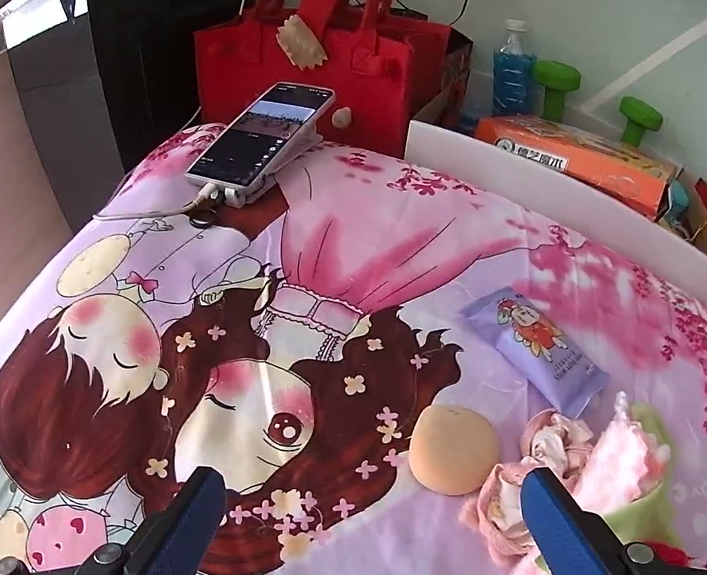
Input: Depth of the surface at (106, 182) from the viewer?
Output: 50.6 cm
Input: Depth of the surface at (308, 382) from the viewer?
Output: 22.0 cm
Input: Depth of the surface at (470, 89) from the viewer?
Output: 60.2 cm
